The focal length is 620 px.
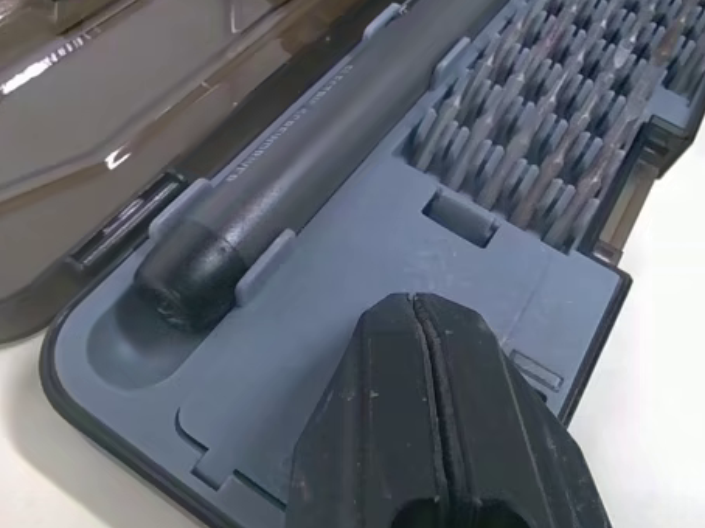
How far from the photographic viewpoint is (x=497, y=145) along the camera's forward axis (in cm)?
13.0

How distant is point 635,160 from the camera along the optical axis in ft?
0.455

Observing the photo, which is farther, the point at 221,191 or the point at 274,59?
the point at 274,59

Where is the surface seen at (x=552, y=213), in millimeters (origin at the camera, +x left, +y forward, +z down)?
(-39, 120, -10)

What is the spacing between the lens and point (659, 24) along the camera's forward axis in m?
0.161

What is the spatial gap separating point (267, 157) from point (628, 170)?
81mm

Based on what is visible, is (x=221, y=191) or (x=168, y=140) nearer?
(x=221, y=191)

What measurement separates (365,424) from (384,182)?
65mm

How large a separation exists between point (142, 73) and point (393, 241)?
0.077 metres

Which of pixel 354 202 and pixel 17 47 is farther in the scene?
pixel 17 47

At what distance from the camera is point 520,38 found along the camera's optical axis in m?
0.149

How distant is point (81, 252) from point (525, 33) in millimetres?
115

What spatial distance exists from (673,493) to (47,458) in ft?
0.347

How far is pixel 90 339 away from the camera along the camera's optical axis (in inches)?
3.74

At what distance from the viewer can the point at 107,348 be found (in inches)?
3.74

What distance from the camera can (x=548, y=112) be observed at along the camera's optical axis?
0.135m

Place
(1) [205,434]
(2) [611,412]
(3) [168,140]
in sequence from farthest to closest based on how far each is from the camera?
(3) [168,140], (2) [611,412], (1) [205,434]

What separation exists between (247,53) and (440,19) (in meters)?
0.048

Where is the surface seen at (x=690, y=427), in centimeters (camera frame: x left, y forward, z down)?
(-6.3, 11.2, 3.1)

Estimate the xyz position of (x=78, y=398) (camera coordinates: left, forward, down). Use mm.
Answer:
(41, 89, 20)

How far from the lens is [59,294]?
0.106 meters

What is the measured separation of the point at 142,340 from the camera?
0.317ft

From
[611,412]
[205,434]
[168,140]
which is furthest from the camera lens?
[168,140]
